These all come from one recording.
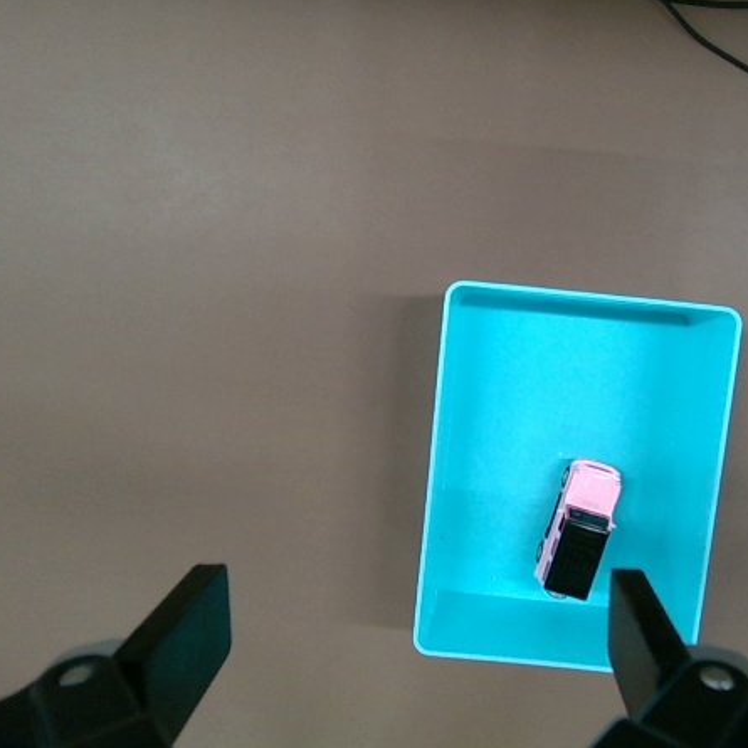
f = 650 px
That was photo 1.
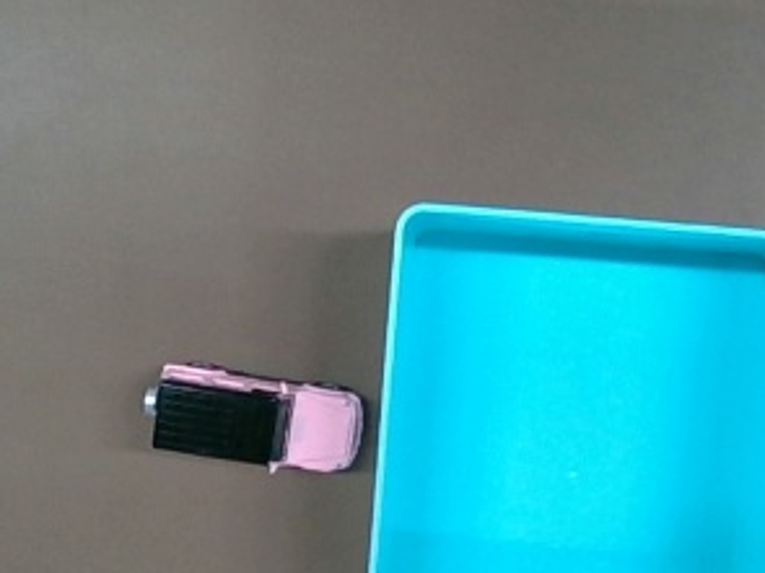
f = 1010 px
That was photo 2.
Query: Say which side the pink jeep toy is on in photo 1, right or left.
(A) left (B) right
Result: B
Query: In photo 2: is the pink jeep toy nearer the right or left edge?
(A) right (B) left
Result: B
